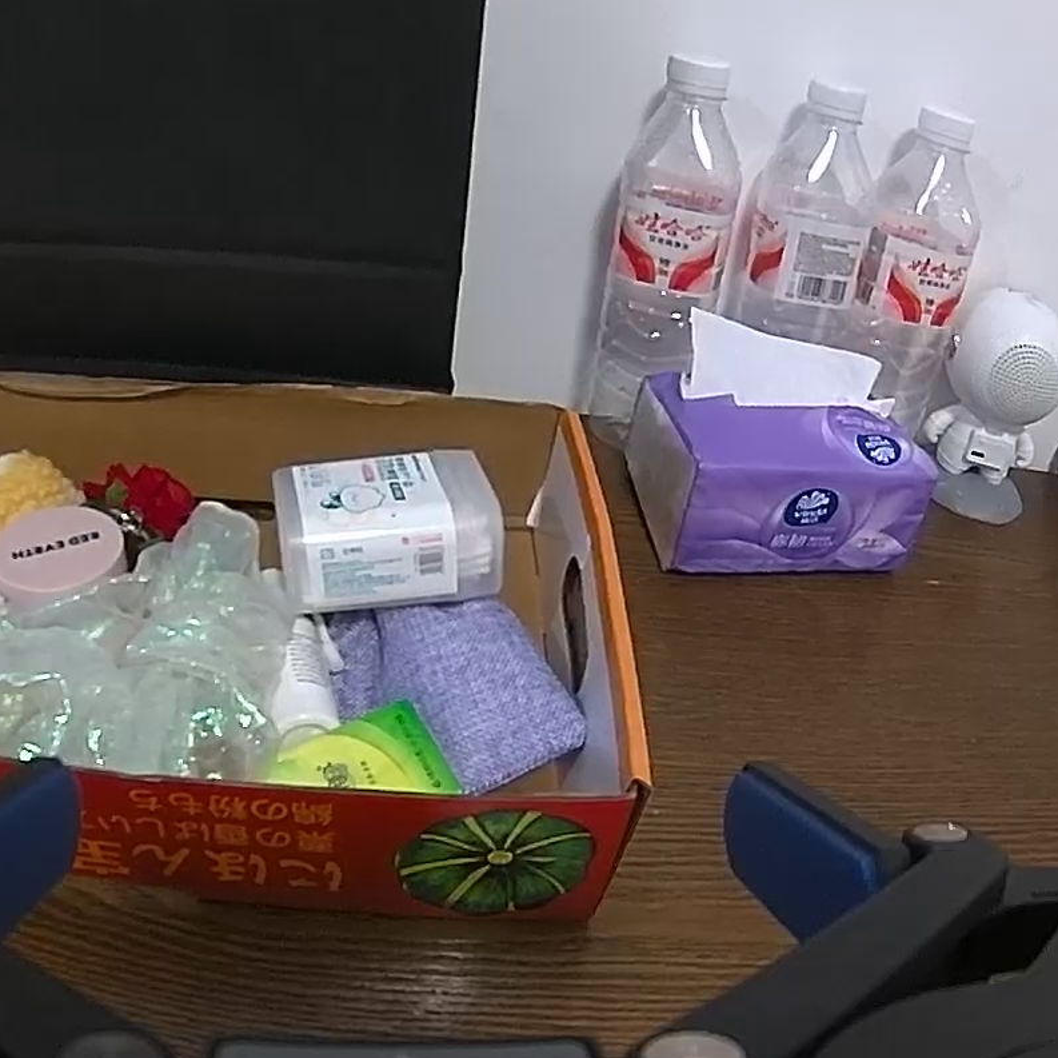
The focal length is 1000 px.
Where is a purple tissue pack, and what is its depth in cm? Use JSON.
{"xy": [741, 488], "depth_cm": 43.7}
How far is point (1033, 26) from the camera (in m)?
0.43
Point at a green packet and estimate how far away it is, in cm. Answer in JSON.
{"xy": [386, 753], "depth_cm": 32.4}
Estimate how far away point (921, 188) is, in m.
0.46
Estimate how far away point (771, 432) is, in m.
0.45
